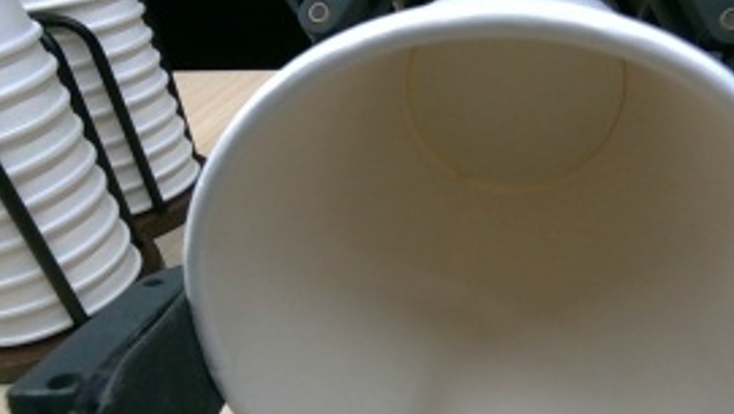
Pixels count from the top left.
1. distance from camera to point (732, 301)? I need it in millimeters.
76 millimeters.
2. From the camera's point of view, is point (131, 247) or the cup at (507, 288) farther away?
Point (131, 247).
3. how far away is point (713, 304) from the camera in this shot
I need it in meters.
0.080 meters.
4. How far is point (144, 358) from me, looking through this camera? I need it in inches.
2.9 inches.
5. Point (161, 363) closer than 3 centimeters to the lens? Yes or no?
No.
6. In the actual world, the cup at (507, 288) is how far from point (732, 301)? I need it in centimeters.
4.6 centimeters.
